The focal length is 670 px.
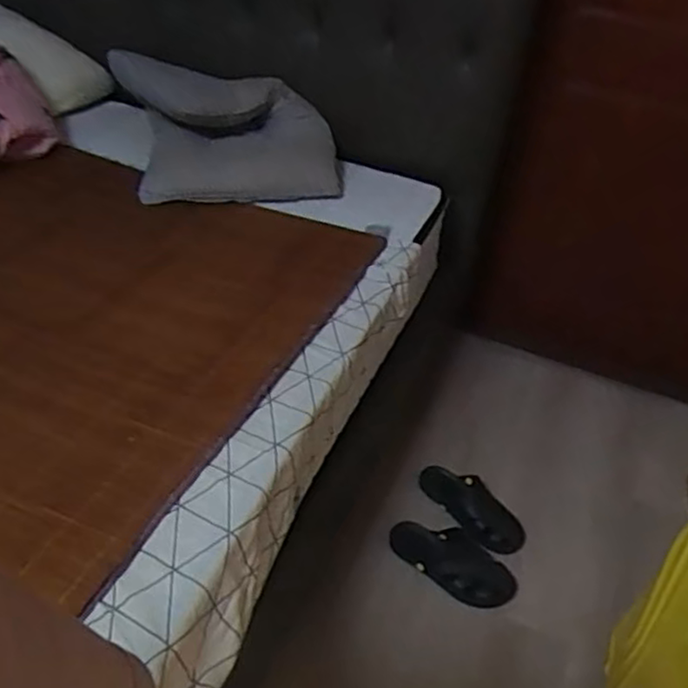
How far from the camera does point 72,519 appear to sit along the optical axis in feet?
2.515

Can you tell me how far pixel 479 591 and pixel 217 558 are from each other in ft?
2.224

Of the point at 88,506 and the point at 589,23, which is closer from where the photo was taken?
the point at 88,506

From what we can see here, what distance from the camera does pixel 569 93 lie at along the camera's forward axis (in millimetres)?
1586

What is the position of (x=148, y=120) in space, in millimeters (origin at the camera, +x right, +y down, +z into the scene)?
(-407, -467, 1406)

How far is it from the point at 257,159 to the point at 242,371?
56.7 centimetres

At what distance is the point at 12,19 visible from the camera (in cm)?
135.1

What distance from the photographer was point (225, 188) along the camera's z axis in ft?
4.279

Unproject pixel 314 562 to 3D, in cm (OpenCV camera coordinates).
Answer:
(-4.6, 34.4, 106.0)

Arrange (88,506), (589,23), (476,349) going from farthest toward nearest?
(476,349) → (589,23) → (88,506)

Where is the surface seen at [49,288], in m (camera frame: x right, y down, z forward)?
(-0.462, -0.086, 1.056)

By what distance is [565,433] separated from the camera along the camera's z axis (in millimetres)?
1607

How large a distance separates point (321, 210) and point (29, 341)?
23.04 inches

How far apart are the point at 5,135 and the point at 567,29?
1165 millimetres

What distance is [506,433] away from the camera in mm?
1618

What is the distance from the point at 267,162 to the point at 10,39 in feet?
1.861

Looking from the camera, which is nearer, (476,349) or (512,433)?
(512,433)

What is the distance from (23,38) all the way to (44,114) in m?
0.172

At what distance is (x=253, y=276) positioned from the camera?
44.02 inches

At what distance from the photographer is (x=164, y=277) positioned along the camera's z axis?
1.108m

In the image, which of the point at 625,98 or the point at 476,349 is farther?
the point at 476,349

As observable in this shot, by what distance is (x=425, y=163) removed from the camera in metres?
1.792

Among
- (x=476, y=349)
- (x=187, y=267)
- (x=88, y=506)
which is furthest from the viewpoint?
(x=476, y=349)
